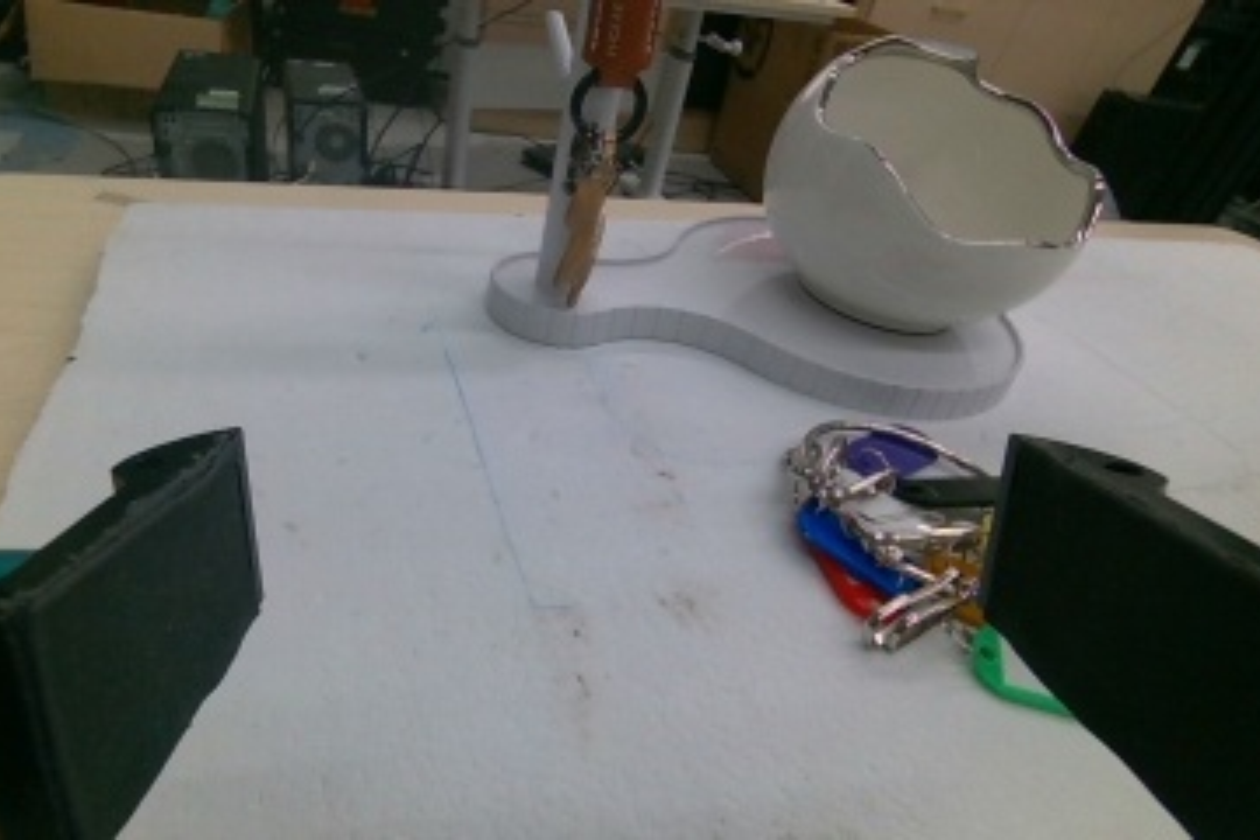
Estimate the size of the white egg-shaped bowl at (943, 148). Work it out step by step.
Actual span ≈ 12.3 cm
Edge pixels: (810, 85), (1023, 298)
Span in the image = √((1023 - 810)² + (298 - 85)²) = 301 px
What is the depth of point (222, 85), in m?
1.447
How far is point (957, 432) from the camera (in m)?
0.307
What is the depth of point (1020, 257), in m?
0.289
